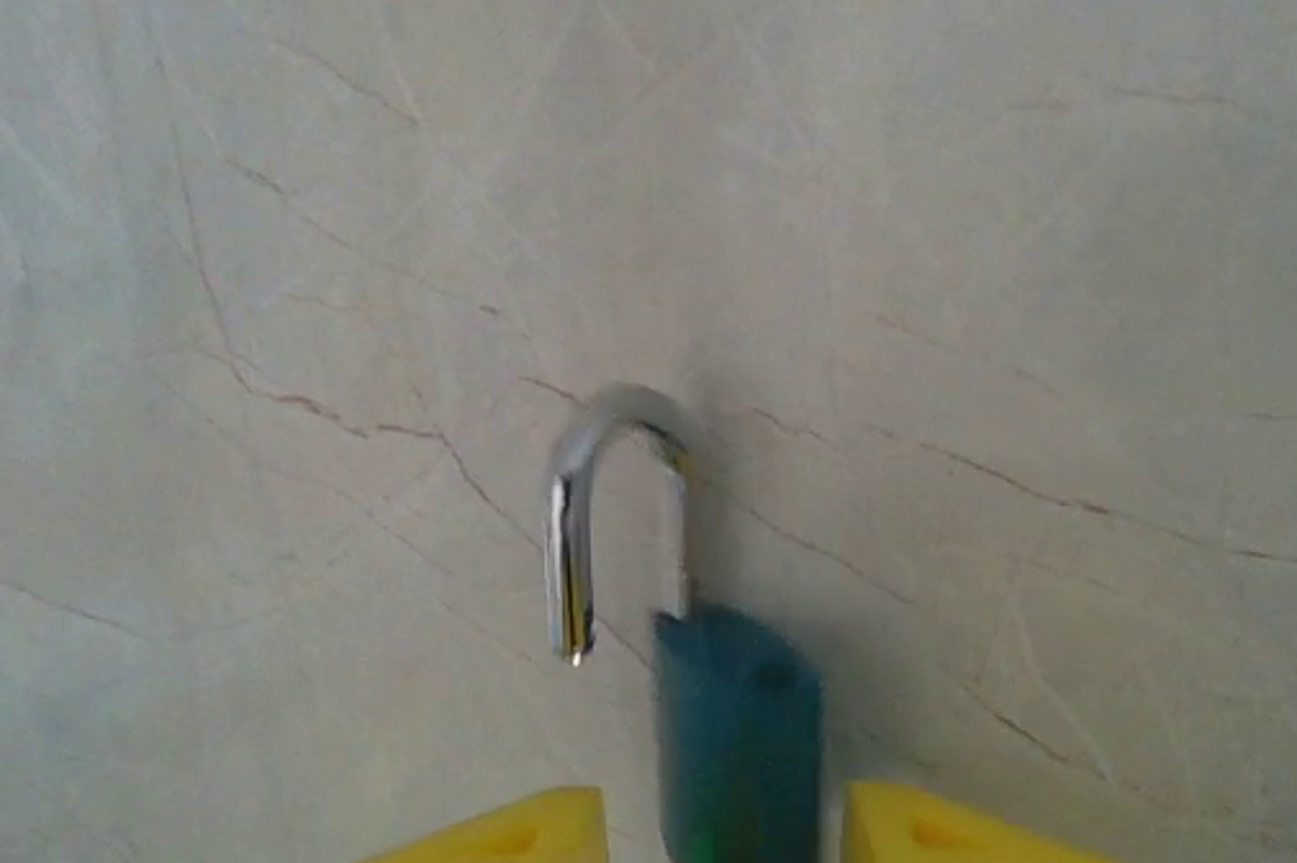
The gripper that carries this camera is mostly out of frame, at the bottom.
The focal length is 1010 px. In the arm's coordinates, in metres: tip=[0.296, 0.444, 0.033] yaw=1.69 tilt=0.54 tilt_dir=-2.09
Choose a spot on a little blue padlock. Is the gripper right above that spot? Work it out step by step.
Little blue padlock: at (740, 738)
Going straight down, the gripper lands at: (720, 838)
Gap right in the picture ~ 0.002 m
Gap up in the picture ~ 0.010 m
Picture right, in the arm's axes = (cos(yaw), sin(yaw)) = (cos(1.69), sin(1.69)) = (-0.119, 0.993)
Picture up, in the arm's axes = (-sin(yaw), cos(yaw)) = (-0.993, -0.119)
Move = gap right * picture right + gap up * picture up = 0.002 * (-0.119, 0.993) + 0.010 * (-0.993, -0.119) = (-0.010, 0.001) m
New position = tip + move = (0.296, 0.444) + (-0.010, 0.001) = (0.286, 0.445) m
Length of the move = sqrt((-0.010)**2 + 0.001**2) = 0.010 m
Lined up (within 0.02 m)? 0.010 < 0.02, so yes
